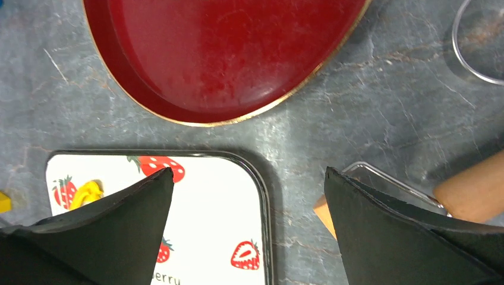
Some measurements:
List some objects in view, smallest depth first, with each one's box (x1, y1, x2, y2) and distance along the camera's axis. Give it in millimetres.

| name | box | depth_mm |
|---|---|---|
| brown cylinder | [433, 151, 504, 223] | 146 |
| red pan | [83, 0, 371, 126] | 245 |
| white strawberry tray | [46, 151, 273, 285] | 267 |

